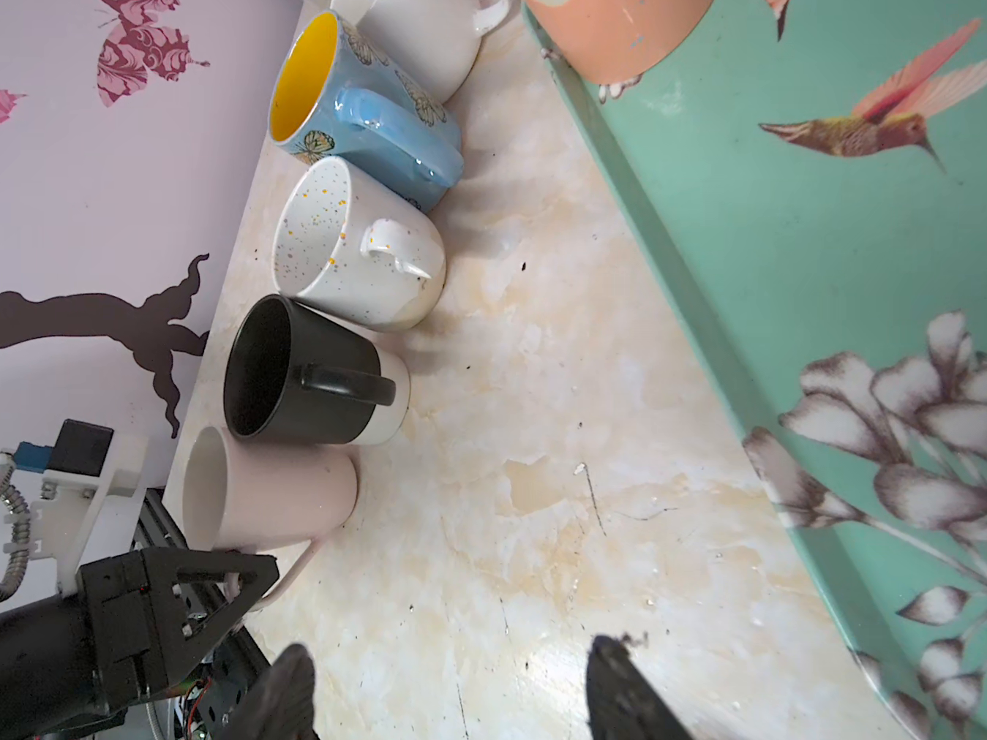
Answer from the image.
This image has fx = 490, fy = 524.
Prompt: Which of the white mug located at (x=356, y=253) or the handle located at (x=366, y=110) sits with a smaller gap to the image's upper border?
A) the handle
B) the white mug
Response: A)

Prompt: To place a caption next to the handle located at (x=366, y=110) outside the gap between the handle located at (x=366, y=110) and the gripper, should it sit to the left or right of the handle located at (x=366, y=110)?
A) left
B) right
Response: A)

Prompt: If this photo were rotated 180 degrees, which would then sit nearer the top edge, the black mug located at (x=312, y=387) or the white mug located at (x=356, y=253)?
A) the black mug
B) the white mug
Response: A)

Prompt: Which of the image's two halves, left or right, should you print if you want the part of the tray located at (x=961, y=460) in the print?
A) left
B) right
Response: B)

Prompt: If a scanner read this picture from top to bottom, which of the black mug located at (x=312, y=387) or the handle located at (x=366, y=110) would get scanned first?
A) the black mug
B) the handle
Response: B)

